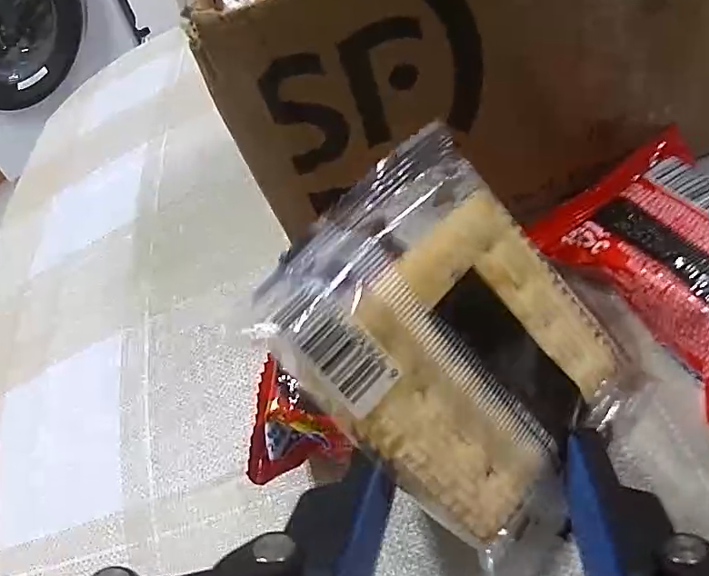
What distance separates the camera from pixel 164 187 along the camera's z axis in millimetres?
273

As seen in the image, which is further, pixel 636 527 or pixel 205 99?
pixel 205 99

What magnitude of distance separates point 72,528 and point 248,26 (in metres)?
0.164

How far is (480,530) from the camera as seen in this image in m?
0.112

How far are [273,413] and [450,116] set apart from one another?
100mm

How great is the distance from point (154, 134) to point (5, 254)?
121 mm

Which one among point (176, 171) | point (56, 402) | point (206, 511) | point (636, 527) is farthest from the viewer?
point (176, 171)

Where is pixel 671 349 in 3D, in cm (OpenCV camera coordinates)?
(8.8, 1.7, 13.8)

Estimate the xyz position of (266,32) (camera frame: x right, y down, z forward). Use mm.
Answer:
(-24, -63, 129)

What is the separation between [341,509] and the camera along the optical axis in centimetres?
9.4

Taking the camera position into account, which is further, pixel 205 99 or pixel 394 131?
pixel 205 99

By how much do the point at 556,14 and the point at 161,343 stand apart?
0.173 meters

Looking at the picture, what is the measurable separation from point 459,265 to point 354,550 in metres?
0.063

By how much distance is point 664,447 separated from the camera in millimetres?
124

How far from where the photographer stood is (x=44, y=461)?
0.610 feet

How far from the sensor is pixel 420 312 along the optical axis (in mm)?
115

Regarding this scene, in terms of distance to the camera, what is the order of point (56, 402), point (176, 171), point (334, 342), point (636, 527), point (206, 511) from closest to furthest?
point (636, 527) < point (334, 342) < point (206, 511) < point (56, 402) < point (176, 171)

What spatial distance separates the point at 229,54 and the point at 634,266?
0.123 m

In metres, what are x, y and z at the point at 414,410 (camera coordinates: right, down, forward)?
(0.012, 0.025, 0.112)

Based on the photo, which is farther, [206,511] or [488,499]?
[206,511]

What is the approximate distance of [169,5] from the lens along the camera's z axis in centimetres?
159.1

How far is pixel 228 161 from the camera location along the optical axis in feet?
0.875

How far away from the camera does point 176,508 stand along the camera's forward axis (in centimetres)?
15.6
